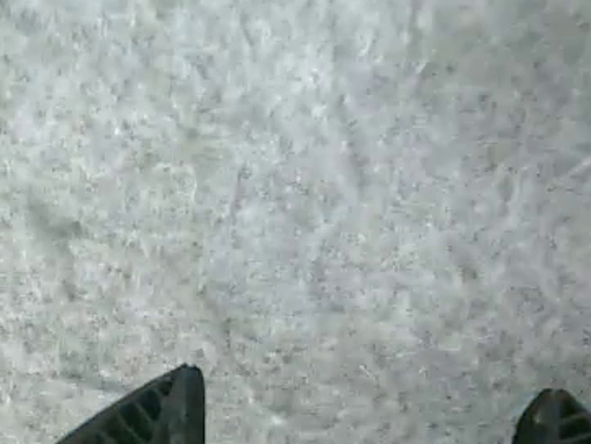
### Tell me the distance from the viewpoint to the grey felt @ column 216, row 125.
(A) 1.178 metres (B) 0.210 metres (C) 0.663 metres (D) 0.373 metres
(B)

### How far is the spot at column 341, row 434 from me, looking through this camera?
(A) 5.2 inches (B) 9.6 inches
(B)

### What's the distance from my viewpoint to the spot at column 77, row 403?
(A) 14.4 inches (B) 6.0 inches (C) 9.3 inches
(C)

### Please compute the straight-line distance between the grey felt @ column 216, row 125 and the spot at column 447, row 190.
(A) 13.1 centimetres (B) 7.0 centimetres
(B)

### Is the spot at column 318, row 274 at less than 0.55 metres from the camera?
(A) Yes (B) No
(A)

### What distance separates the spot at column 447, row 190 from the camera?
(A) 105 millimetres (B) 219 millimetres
(B)

